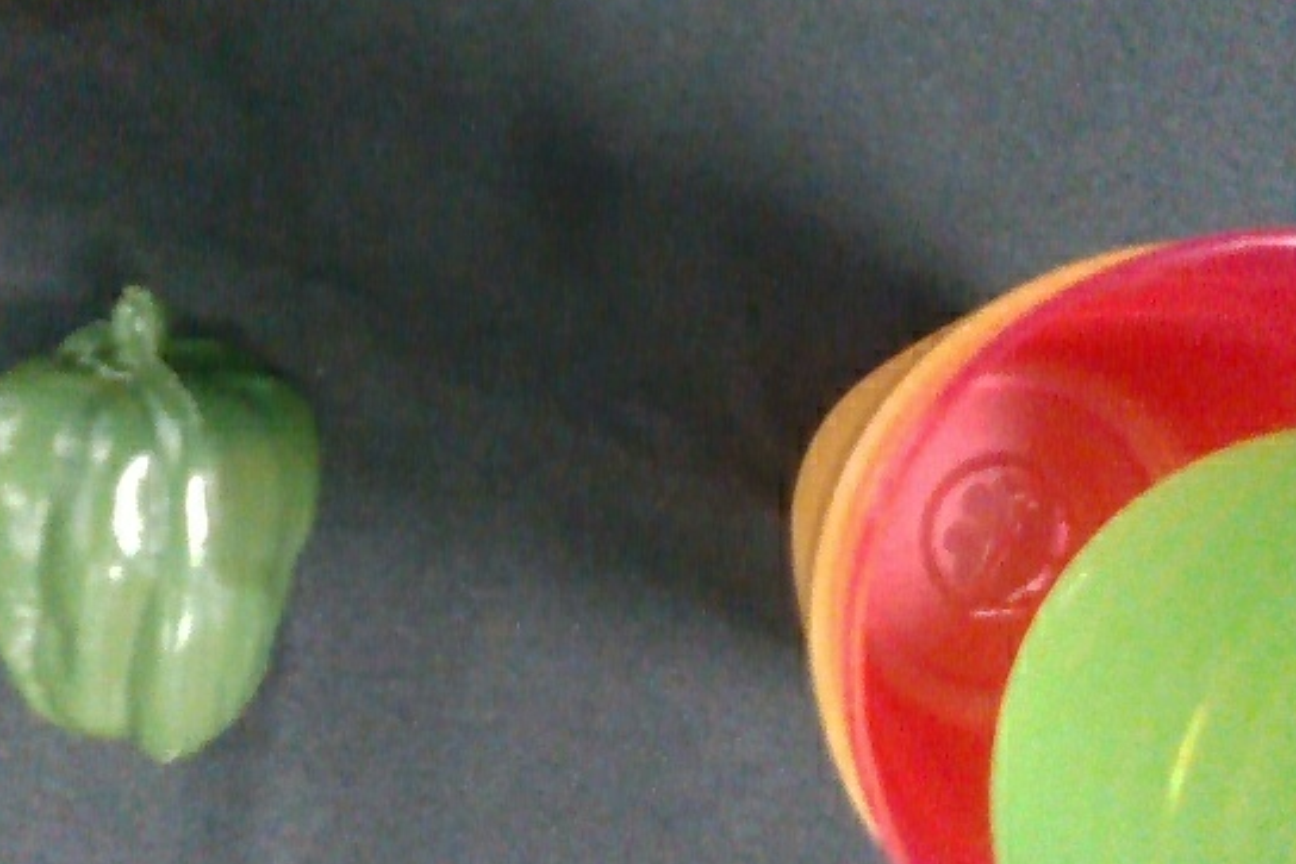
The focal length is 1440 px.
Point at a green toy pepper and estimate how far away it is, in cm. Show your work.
Position in the image: (134, 470)
Endpoints: (52, 721), (183, 338)
Apparent size = sqrt((183 - 52)^2 + (721 - 338)^2) = 405 px
Actual size ≈ 5.6 cm
Depth = focal length * actual size / apparent size = 1440 * 5.6 / 405 = 19.9 cm
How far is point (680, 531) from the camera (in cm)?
23.0
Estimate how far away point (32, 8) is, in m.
0.232
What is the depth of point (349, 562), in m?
0.231
